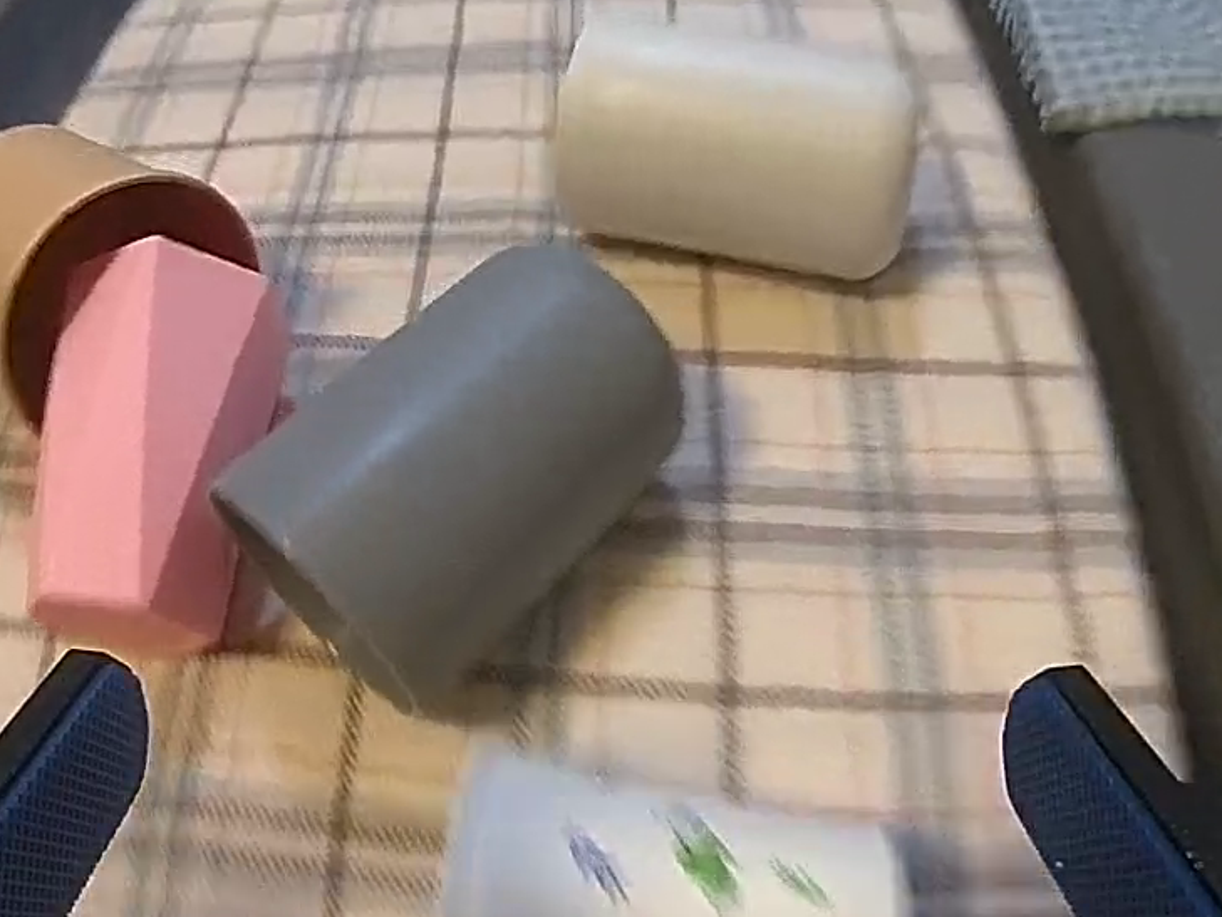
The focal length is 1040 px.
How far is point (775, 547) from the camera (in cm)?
26.5
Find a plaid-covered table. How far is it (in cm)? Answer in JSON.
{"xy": [830, 584], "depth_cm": 25.7}
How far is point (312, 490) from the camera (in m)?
0.203
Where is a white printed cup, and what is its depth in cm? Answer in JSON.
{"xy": [673, 916], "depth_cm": 15.4}
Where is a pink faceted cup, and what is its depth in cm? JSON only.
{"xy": [143, 461], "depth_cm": 23.0}
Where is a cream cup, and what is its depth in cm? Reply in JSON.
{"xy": [731, 148], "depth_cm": 28.2}
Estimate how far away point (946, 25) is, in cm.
41.0
